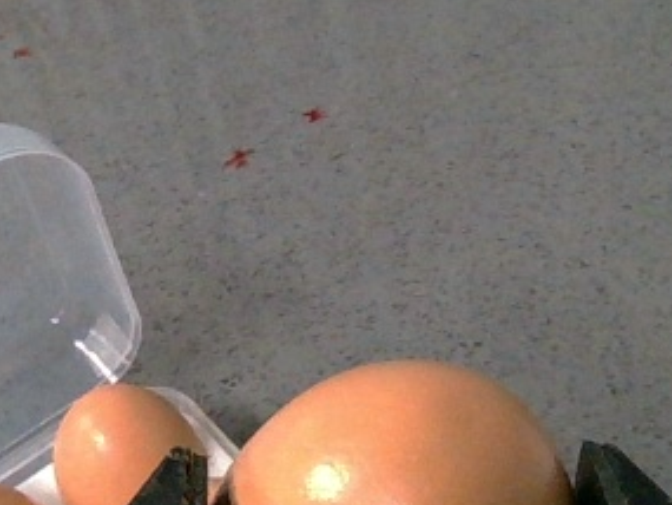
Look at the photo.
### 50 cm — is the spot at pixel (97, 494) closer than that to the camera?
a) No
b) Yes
b

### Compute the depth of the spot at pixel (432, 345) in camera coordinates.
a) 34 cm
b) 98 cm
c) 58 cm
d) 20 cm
a

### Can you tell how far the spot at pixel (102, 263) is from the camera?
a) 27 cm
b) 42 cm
a

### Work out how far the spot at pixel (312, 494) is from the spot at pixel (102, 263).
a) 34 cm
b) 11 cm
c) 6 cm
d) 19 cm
d

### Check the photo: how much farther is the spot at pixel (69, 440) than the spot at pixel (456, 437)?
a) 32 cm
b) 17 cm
b

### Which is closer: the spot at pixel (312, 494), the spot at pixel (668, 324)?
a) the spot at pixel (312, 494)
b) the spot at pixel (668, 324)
a

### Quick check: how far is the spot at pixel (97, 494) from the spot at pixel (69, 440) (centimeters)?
2 cm

